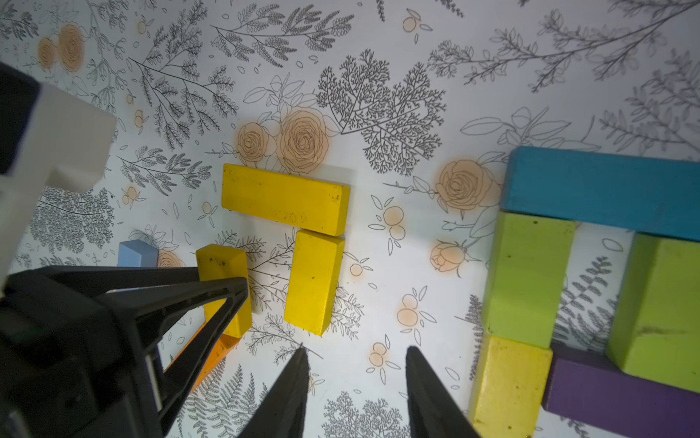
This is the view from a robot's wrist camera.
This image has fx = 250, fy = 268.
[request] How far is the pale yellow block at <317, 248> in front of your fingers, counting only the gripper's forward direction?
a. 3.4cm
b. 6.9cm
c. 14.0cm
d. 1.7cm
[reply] b
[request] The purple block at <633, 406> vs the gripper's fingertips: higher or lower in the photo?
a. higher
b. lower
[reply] b
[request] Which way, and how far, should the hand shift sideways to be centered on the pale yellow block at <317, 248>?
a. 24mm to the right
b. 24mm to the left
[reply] b
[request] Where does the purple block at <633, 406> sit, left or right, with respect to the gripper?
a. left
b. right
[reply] b
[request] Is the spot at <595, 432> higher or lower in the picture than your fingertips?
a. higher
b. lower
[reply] b
